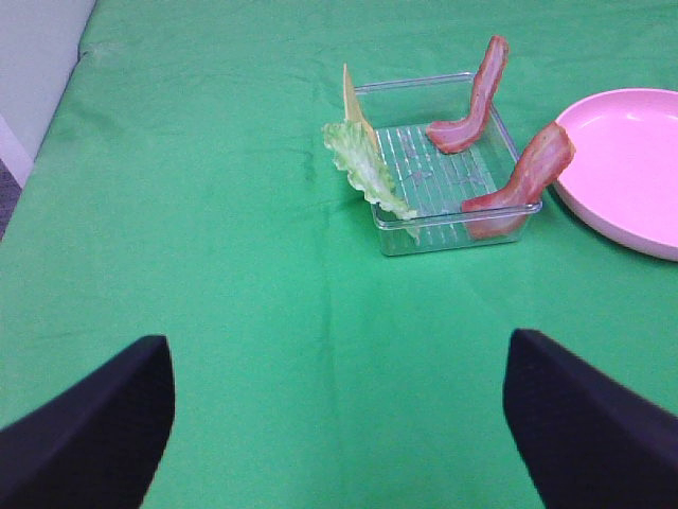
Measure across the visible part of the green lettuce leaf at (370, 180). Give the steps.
True size ≈ 8.8 cm
Edges: (334, 123), (390, 212)
Size in the image = √((390 - 334)² + (212 - 123)²) = 105 px
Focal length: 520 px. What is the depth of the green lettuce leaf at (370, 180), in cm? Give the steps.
Depth = focal length × true size / size in the image = 520 × 8.8 / 105 = 43.6 cm
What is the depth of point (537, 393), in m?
0.104
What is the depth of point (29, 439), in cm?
7.6
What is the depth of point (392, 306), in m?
0.415
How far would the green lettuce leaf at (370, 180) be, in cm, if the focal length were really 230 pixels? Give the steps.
Depth = focal length × true size / size in the image = 230 × 8.8 / 105 = 19.3 cm
